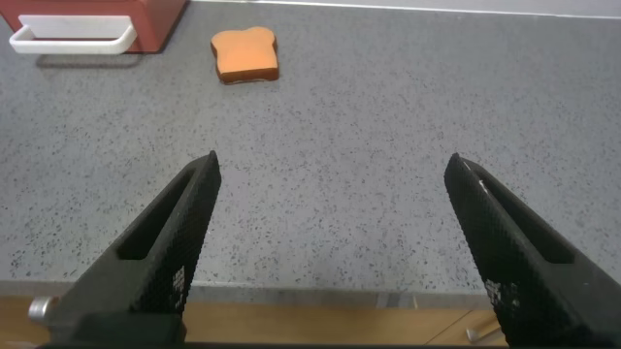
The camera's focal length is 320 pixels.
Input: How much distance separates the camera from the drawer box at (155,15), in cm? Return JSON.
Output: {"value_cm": 45.2}
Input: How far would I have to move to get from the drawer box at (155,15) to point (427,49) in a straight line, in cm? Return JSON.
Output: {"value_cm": 41.4}
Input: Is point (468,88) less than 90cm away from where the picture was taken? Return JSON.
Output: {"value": true}
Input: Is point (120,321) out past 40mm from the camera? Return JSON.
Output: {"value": true}
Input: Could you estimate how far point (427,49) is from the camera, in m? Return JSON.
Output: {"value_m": 0.498}
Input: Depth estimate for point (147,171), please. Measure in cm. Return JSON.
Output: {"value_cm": 32.5}
